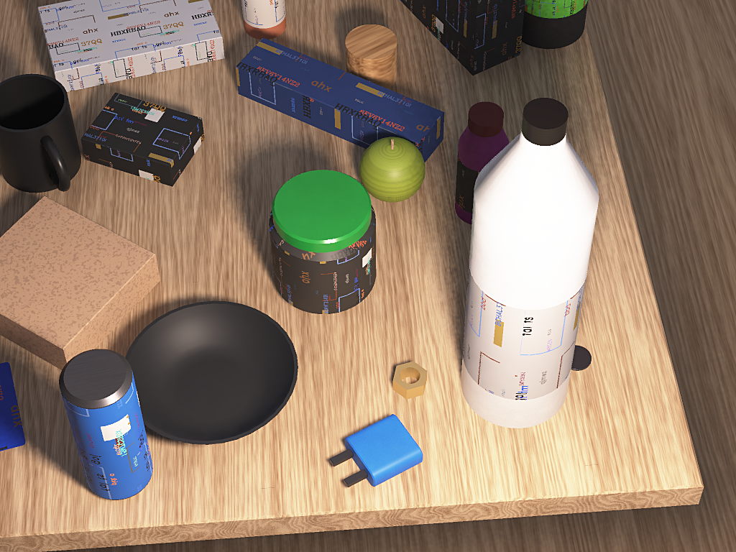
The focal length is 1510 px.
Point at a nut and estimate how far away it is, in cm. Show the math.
Pixel: (410, 372)
Edge pixels: (410, 362), (410, 397)
Apparent span = 397 - 362 = 35 px
True span ≈ 3.0 cm
Distance = focal length · true span / apparent span = 1510 · 3.0 / 35 = 129.4 cm
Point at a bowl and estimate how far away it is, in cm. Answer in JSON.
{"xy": [212, 371], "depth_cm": 125.3}
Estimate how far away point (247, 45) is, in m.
1.511
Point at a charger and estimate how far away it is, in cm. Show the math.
Pixel: (379, 452)
Edge pixels: (362, 430), (387, 479)
Apparent span = √((387 - 362)² + (479 - 430)²) = 55 px
True span ≈ 4.5 cm
Distance = focal length · true span / apparent span = 1510 · 4.5 / 55 = 123.5 cm
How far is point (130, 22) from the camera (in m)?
1.491
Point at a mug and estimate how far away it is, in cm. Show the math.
Pixel: (41, 146)
Edge pixels: (40, 75), (40, 192)
Apparent span = 192 - 75 = 117 px
True span ≈ 10.6 cm
Distance = focal length · true span / apparent span = 1510 · 10.6 / 117 = 136.8 cm
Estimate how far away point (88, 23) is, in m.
1.491
